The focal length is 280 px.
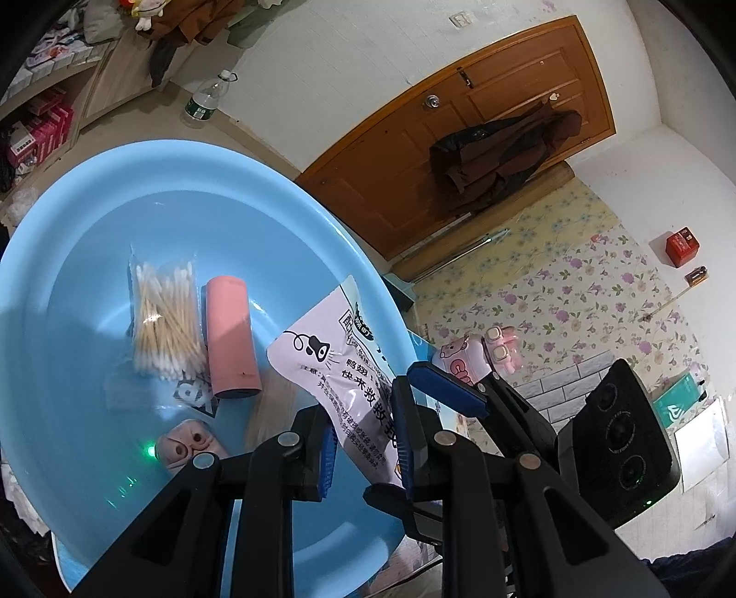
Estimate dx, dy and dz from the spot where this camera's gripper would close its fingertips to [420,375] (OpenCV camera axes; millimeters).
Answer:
(31, 3, 30)

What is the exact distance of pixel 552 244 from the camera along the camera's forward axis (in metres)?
1.324

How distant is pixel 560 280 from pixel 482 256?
0.538 m

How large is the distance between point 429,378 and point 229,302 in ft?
0.472

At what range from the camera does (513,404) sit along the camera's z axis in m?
0.168

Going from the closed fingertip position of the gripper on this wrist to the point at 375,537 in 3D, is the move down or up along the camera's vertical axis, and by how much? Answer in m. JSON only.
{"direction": "down", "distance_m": 0.077}

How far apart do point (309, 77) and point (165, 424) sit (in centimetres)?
149.8

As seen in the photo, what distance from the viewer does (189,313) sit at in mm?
163

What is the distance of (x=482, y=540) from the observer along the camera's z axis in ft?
0.136

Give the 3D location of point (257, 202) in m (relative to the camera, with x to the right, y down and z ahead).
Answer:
(-0.080, -0.080, 0.185)

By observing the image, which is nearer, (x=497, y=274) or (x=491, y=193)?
(x=491, y=193)

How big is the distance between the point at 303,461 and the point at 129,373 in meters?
0.131

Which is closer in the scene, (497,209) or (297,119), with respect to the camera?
(297,119)

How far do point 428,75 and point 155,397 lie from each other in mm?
1576

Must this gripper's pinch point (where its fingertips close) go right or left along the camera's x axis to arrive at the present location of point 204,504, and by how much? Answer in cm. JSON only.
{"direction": "left", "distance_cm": 4.0}

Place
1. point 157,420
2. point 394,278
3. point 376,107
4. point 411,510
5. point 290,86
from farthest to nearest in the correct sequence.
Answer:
point 394,278, point 376,107, point 290,86, point 157,420, point 411,510

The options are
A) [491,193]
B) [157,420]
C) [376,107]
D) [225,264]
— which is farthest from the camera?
[491,193]

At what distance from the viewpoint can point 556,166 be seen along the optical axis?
135.4 cm

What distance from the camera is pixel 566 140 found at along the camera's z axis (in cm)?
109.2

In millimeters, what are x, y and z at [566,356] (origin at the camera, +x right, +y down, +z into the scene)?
(924, 208, 1066)

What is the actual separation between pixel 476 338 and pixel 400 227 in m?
1.496

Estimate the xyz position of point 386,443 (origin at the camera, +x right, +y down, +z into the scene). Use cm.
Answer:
(0.8, 5.5, 11.0)

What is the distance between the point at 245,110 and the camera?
1093 mm

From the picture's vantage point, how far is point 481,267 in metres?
1.608

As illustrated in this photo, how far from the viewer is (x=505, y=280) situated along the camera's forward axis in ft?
4.801

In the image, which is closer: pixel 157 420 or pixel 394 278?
pixel 157 420

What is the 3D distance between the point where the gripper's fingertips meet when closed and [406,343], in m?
0.098
